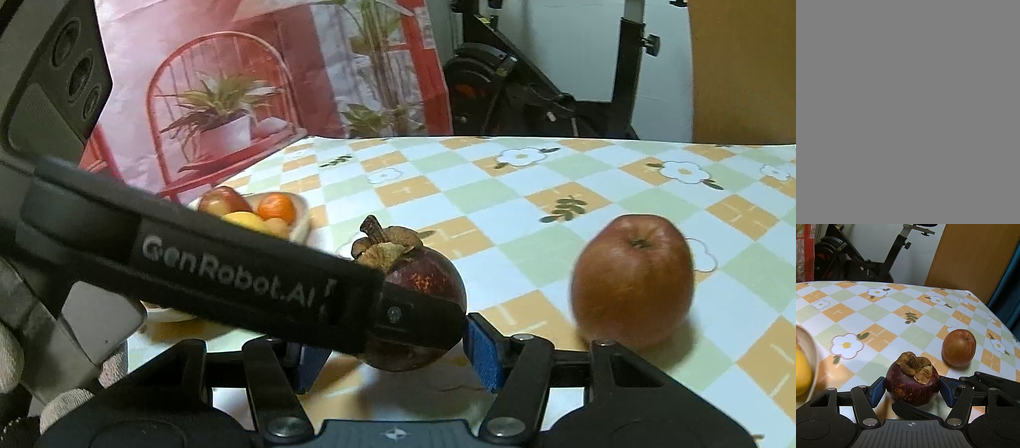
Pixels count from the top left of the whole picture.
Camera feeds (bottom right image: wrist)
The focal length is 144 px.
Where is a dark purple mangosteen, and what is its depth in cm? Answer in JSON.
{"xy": [912, 385], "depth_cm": 12.6}
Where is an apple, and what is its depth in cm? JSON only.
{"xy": [959, 347], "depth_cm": 21.3}
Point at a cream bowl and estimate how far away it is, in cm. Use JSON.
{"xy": [810, 339], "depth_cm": 17.1}
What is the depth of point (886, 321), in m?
0.281
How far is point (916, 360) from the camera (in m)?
0.135
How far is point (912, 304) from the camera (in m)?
0.353
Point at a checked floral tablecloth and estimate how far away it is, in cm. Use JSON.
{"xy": [880, 318], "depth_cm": 28.5}
